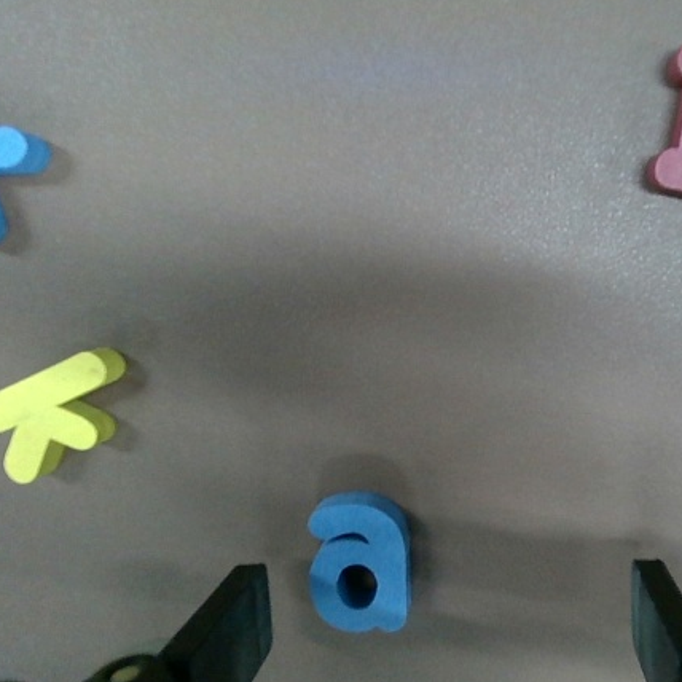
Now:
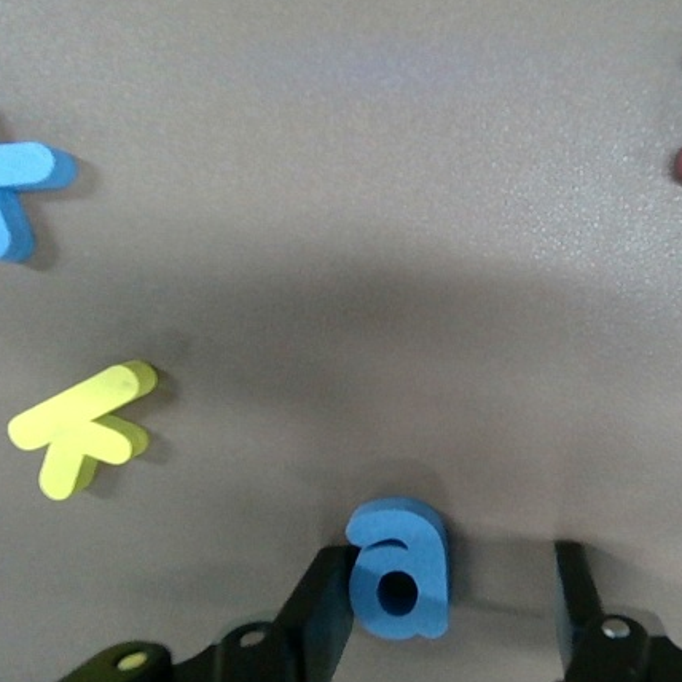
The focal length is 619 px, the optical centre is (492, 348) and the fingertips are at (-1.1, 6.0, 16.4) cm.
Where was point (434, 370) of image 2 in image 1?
[402, 366]
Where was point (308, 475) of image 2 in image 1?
[276, 466]
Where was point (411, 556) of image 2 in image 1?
[372, 550]
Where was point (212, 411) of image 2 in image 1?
[180, 400]
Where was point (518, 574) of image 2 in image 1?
[482, 569]
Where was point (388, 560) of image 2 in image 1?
[349, 553]
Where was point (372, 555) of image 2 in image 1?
[333, 548]
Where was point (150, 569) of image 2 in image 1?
[114, 555]
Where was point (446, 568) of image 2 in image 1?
[406, 562]
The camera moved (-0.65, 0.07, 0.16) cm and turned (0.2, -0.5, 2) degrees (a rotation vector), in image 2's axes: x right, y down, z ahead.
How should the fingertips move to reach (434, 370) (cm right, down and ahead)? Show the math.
In image 1: (402, 366)
Lens distortion: small
With the camera's turn undone = (402, 366) rotated by (-0.2, 0.5, -2) degrees = (408, 371)
Disparity in x = 408 - 434 = -26 px
Pixels from centre = 408 - 492 = -84 px
Depth = (focal length * move right - pixels from centre * move ahead) / disparity = (619 * (-0.65) - (-84) * 0.16) / (-26) = (-402.35 - (-13.44)) / (-26) = -388.91 / (-26) = 15.0 cm
Right of the camera = (x - centre x) * depth / focal length = (434 - 492) * 15.0 / 619 = -1.4 cm
Down from the camera = (y - centre y) * depth / focal length = (370 - 348) * 15.0 / 619 = 0.5 cm
From the fingertips = (right, down, depth) - fingertips = (-1.4, 0.5, 15.0) - (-1.1, 6.0, 16.4) = (-0.3, -5.5, -1.4) cm
Between the fingers? no
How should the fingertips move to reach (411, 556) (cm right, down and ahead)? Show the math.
In image 1: (372, 550)
Lens distortion: small
With the camera's turn undone = (372, 550) rotated by (-0.2, 0.5, -2) degrees = (385, 556)
Disparity in x = 385 - 411 = -26 px
Pixels from centre = 385 - 492 = -107 px
Depth = (focal length * move right - pixels from centre * move ahead) / disparity = (619 * (-0.65) - (-107) * 0.16) / (-26) = (-402.35 - (-17.12)) / (-26) = -385.23 / (-26) = 14.8 cm
Right of the camera = (x - centre x) * depth / focal length = (411 - 492) * 14.8 / 619 = -1.9 cm
Down from the camera = (y - centre y) * depth / focal length = (556 - 348) * 14.8 / 619 = 5.0 cm
From the fingertips = (right, down, depth) - fingertips = (-1.9, 5.0, 14.8) - (-1.1, 6.0, 16.4) = (-0.8, -1.0, -1.6) cm
Between the fingers? maybe
